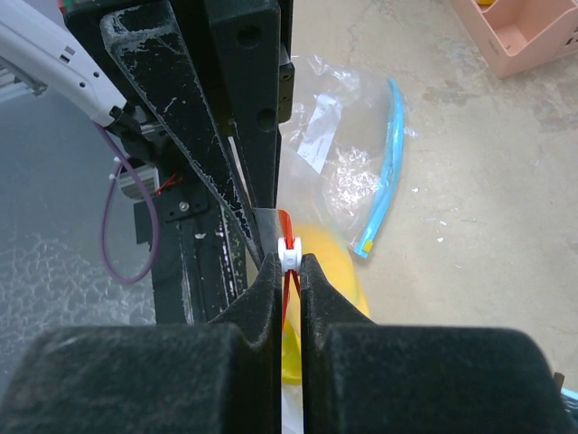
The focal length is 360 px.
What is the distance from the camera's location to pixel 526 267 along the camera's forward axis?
0.402 metres

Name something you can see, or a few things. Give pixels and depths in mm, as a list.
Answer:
- white slider [289,258]: 136 mm

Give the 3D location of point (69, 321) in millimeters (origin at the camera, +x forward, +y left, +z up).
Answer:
(487, 313, -138)

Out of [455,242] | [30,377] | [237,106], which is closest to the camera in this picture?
[30,377]

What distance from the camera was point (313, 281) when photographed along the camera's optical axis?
10.8cm

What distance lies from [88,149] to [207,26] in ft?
1.877

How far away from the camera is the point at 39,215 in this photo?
22.00 inches

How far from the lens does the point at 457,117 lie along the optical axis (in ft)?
1.572

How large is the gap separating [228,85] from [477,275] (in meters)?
0.388

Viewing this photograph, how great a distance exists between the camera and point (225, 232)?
19.33 inches

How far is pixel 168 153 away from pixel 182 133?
0.380m

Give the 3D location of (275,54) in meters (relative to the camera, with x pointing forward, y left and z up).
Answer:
(0.115, 0.007, 0.055)

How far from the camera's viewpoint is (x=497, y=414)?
0.030 meters

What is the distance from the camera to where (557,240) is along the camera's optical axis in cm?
40.4

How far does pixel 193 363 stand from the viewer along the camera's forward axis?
0.032m

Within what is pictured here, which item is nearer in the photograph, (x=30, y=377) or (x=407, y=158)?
(x=30, y=377)

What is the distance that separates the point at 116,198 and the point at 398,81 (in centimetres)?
45.8

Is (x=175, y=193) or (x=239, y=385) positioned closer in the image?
(x=239, y=385)
